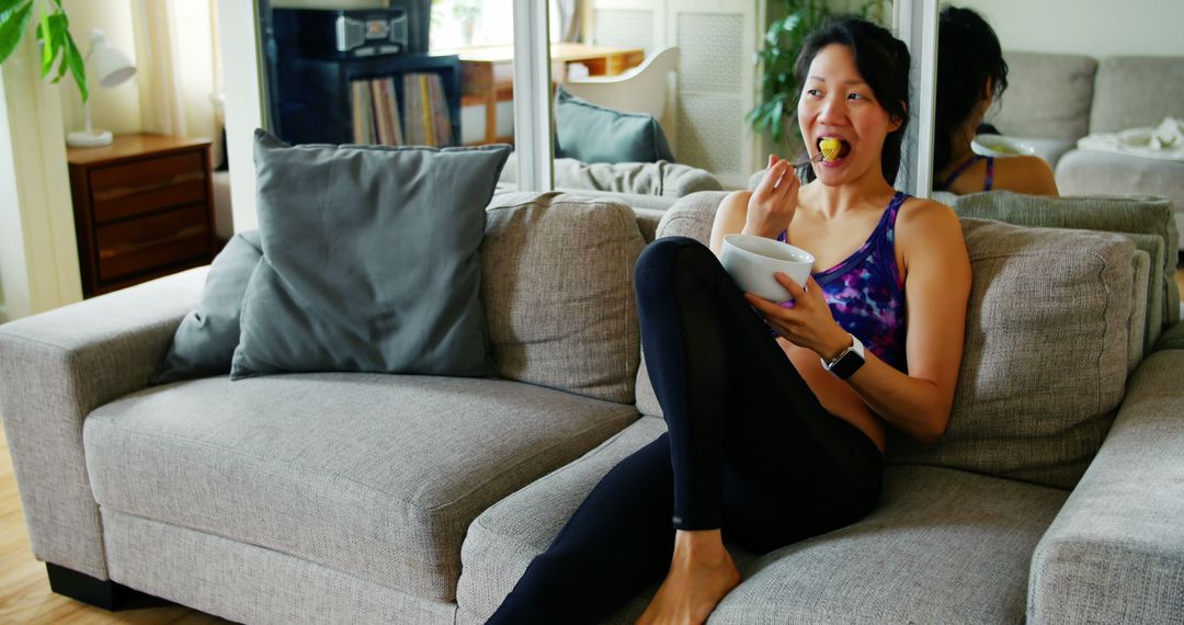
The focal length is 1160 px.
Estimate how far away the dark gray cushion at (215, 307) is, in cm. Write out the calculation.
Opposite edges: (257, 230), (185, 380)
Physical span ≈ 33.7 cm
Apparent span = sqrt((257 - 185)^2 + (380 - 230)^2) = 166 px
Distance = focal length * physical span / apparent span = 1160 * 33.7 / 166 = 235.5 cm
